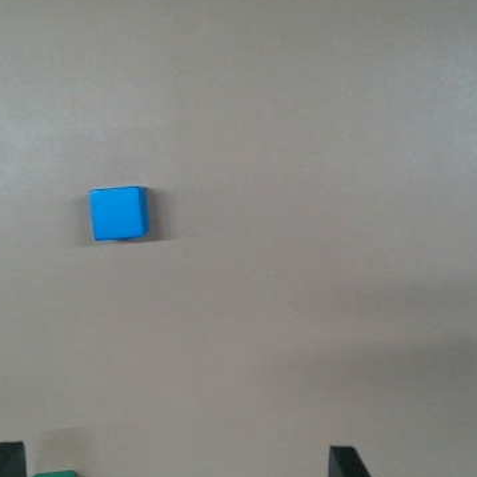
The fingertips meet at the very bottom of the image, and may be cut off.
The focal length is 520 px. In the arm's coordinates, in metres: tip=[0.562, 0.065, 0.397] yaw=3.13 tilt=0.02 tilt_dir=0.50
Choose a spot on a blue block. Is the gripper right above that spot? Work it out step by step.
Blue block: at (120, 208)
Where the gripper would land: (210, 279)
Offset right in the image ≈ -0.085 m
Offset up in the image ≈ 0.077 m
Image right, in the arm's axes = (cos(yaw), sin(yaw)) = (cos(3.13), sin(3.13)) = (-1.000, 0.012)
Image up, in the arm's axes = (-sin(yaw), cos(yaw)) = (-0.012, -1.000)
Move = offset right × image right + offset up × image up = -0.085 × (-1.000, 0.012) + 0.077 × (-0.012, -1.000) = (0.084, -0.078) m
Target = tip + move = (0.562, 0.065) + (0.084, -0.078) = (0.646, -0.013) m
Distance to move = √(0.084² + (-0.078)²) = 0.115 m
Lined up (within 0.02 m)? 0.115 ≥ 0.02, so no
